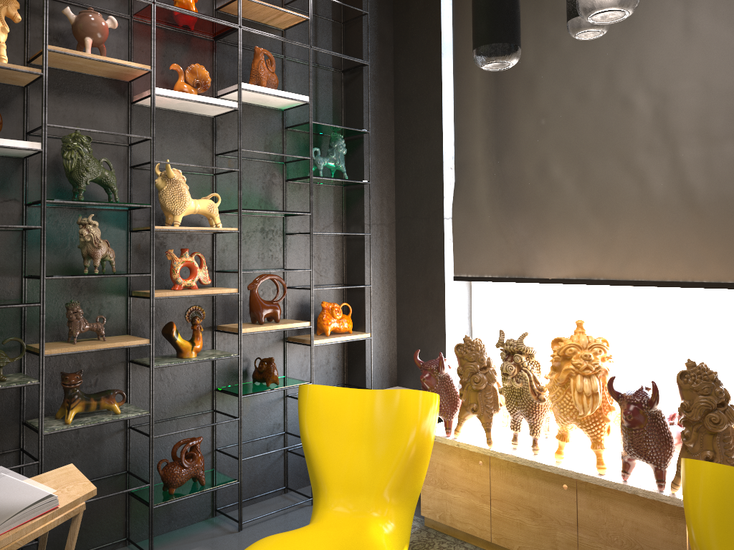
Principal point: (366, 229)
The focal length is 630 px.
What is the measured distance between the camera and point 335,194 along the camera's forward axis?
4293 mm

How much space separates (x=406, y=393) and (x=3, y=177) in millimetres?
2071

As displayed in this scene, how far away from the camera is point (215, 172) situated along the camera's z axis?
366 cm

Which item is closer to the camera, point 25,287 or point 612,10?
point 25,287

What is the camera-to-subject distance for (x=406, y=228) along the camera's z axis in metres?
4.35

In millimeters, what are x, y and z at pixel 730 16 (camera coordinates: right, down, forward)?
(1676, -981, 2926)

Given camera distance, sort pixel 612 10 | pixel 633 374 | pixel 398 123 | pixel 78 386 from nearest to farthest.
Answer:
pixel 78 386, pixel 633 374, pixel 398 123, pixel 612 10

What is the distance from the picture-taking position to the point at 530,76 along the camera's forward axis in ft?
12.0

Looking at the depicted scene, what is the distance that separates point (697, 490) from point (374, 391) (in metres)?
1.39

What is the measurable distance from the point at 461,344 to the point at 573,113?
1410 millimetres

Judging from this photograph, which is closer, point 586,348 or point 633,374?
point 586,348

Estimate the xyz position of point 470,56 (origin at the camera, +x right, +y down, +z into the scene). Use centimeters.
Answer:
(65, -109, 399)

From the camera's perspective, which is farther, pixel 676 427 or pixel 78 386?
pixel 78 386

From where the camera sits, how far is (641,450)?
2.51 m

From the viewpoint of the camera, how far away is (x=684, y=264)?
3.04m

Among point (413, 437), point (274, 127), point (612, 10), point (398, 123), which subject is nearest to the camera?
point (413, 437)

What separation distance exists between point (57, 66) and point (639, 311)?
325 cm

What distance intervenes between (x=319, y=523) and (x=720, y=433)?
1576mm

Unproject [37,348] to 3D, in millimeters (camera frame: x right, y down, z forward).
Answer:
(-1463, 530, 2816)

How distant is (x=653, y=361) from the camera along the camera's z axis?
341 cm

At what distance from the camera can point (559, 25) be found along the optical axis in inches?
139

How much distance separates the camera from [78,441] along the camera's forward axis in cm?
309

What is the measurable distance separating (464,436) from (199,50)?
2.58 meters
